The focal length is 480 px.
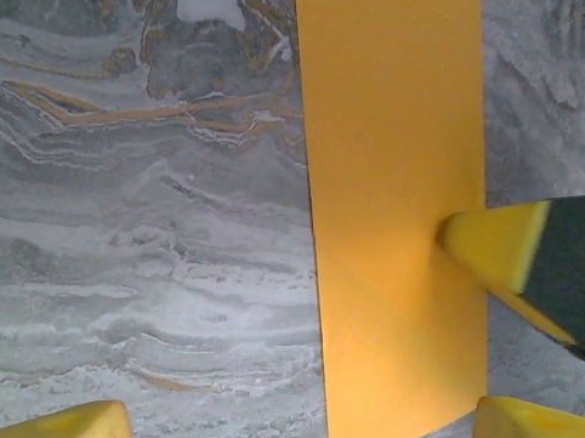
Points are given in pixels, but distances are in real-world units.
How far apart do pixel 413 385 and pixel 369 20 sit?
0.487ft

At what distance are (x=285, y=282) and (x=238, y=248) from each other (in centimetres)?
2.2

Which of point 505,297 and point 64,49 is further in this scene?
point 505,297

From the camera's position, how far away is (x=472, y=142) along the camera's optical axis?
0.217 m

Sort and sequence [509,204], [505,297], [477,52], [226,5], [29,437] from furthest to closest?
[509,204] → [477,52] → [505,297] → [226,5] → [29,437]

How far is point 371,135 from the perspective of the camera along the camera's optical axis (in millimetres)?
180

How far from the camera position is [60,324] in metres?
0.121

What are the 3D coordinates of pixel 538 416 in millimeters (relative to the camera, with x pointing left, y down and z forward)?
(-42, 33, 78)

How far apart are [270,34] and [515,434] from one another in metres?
0.129

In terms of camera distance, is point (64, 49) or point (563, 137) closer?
point (64, 49)

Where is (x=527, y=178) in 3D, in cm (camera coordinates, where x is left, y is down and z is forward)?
(-12.2, -2.1, 24.7)

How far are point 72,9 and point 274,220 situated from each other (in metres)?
0.081

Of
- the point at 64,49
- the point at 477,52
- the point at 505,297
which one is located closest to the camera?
the point at 64,49

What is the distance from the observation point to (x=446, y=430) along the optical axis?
8.61 inches

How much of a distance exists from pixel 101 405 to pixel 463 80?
189 mm

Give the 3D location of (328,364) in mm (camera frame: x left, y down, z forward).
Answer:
(-13, 54, 174)

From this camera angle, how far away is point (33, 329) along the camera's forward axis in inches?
4.62

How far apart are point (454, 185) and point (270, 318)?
4.19 inches

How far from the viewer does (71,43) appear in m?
0.120

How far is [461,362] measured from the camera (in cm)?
22.0

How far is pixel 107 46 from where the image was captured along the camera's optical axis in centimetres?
12.5

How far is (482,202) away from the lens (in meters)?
0.224

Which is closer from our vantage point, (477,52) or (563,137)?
(477,52)
